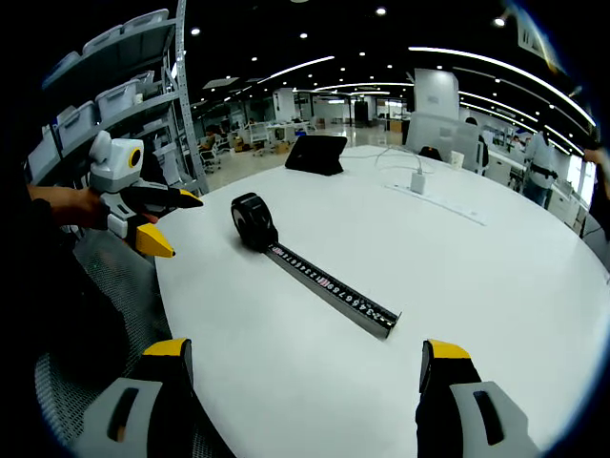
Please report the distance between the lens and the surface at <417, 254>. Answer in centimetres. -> 29.0 cm.
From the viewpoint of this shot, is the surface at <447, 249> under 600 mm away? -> Yes.
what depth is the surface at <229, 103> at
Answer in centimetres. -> 463.5 cm.
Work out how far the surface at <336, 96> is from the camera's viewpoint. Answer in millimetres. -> 4858 mm.
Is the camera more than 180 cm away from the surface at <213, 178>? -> Yes.
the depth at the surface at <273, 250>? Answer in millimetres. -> 314 mm.
